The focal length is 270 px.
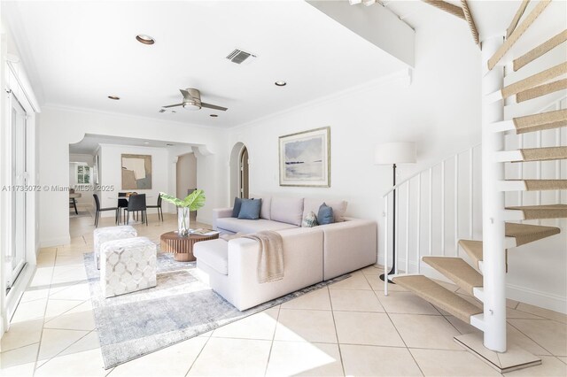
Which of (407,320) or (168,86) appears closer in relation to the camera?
(407,320)

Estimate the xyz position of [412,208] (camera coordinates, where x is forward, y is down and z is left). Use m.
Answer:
(3.39, 0.25, -1.63)

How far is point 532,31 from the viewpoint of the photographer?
2439 mm

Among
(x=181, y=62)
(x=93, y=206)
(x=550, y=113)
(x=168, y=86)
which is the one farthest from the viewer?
(x=93, y=206)

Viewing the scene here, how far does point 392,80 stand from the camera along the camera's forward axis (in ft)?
11.5

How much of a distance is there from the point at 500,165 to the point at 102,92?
504cm

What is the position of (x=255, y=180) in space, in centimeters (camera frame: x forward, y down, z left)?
(616, -19, 64)

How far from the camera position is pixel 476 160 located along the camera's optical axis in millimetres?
2795

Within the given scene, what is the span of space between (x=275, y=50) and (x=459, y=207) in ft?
8.66

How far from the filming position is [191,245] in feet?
12.0

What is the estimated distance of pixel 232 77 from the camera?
11.8ft

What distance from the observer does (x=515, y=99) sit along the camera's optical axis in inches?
63.3

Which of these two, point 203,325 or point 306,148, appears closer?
point 203,325

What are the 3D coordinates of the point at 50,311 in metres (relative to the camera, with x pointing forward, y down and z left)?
(2.32, 1.07, 2.02)

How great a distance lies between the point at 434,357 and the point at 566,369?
0.74m

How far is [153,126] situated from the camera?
584 centimetres

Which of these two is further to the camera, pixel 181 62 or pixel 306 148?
pixel 306 148

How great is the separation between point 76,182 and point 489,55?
14.6 metres

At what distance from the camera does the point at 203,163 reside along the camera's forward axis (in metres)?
7.44

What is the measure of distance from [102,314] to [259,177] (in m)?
4.11

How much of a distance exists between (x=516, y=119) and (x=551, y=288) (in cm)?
179

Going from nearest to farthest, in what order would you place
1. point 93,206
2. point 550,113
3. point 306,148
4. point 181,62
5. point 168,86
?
point 550,113
point 181,62
point 168,86
point 306,148
point 93,206

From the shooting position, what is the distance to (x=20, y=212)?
362 centimetres
